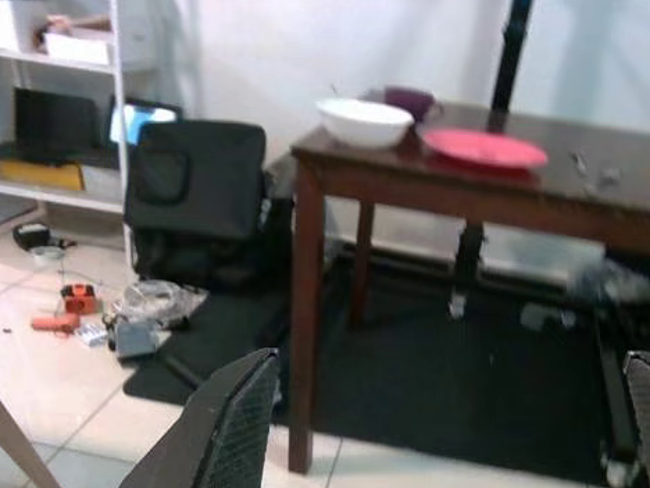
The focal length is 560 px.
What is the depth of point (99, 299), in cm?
155.7
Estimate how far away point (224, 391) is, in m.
0.093
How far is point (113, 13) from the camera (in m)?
1.467
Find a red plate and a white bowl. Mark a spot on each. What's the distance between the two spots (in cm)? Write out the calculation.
Red plate: pixel (482, 146), depth ≈ 93.4 cm
White bowl: pixel (363, 121), depth ≈ 83.7 cm
Difference across the image ≈ 19.5 cm
Depth difference = 93.4 - 83.7 = 9.7 cm
Straight-line distance = sqrt(difference across the image^2 + depth difference^2) = sqrt(19.5^2 + 9.7^2) = 21.8 cm
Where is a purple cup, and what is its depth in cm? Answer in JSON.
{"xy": [411, 103], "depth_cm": 96.6}
